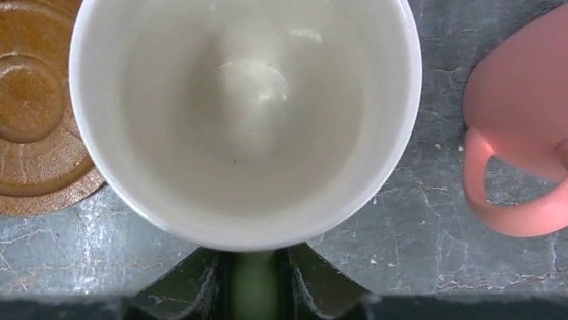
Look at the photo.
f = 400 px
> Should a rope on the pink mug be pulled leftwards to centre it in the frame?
yes
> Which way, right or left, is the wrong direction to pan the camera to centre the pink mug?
left
